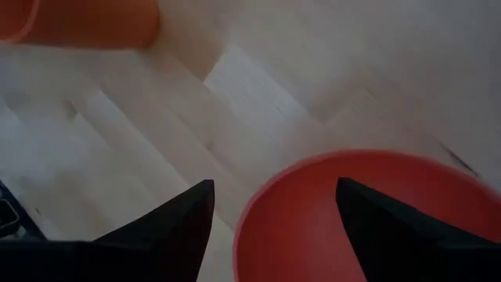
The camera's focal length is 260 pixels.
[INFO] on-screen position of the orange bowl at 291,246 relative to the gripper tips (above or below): below
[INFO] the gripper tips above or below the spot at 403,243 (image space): above
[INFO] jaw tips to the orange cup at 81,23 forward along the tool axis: 84 mm
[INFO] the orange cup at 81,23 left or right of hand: left
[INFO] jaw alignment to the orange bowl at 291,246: 20 mm right; 88 mm down
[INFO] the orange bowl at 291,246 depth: 196 mm
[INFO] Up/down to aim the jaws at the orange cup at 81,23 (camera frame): up
